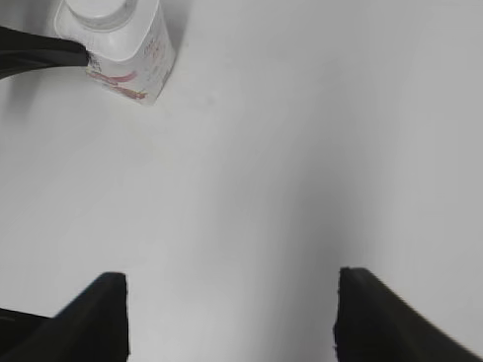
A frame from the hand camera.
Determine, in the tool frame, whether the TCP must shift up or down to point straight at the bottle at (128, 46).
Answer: up
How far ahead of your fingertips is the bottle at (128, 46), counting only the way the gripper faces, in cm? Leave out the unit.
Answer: 21.8
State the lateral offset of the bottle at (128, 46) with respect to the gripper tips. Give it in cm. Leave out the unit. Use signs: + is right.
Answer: -6.1
